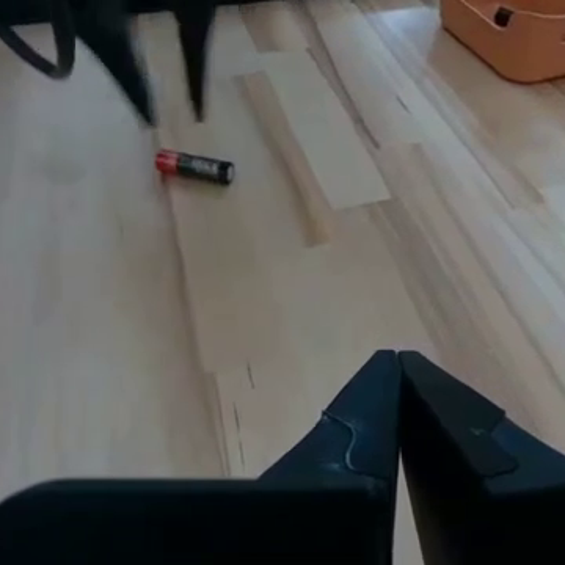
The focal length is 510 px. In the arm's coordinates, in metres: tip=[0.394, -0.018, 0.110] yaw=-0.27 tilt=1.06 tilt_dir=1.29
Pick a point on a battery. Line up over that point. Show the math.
Battery: pixel (195, 167)
Going straight down, the gripper lands at: (363, 529)
Offset right in the picture ≈ -0.103 m
Offset up in the picture ≈ 0.208 m
Picture right, in the arm's axes = (cos(yaw), sin(yaw)) = (cos(-0.27), sin(-0.27)) = (0.964, -0.267)
Picture up, in the arm's axes = (-sin(yaw), cos(yaw)) = (0.267, 0.964)
Move = offset right × picture right + offset up × picture up = -0.103 × (0.964, -0.267) + 0.208 × (0.267, 0.964) = (-0.044, 0.228) m
New position = tip + move = (0.394, -0.018) + (-0.044, 0.228) = (0.350, 0.210) m
Distance to move = √((-0.044)² + 0.228²) = 0.232 m
Lined up already (within 0.02 m)? 0.232 ≥ 0.02, so no
